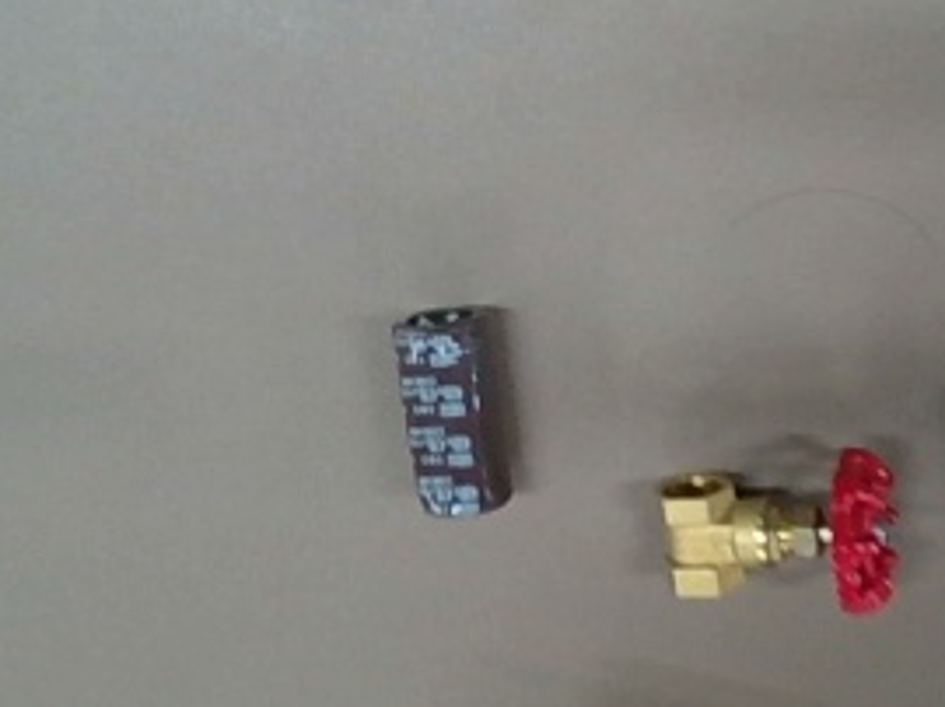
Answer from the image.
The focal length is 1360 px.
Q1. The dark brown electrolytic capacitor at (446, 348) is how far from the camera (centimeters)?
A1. 41

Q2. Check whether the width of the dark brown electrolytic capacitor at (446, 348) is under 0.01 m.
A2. No

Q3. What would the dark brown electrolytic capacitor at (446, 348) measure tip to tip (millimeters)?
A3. 65

